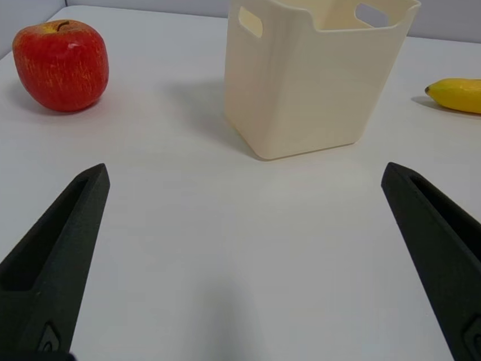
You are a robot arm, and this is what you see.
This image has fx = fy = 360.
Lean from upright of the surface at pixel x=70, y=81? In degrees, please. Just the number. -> 2
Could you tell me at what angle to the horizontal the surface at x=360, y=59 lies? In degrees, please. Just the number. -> 86
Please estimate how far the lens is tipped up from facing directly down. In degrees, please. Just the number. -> 50
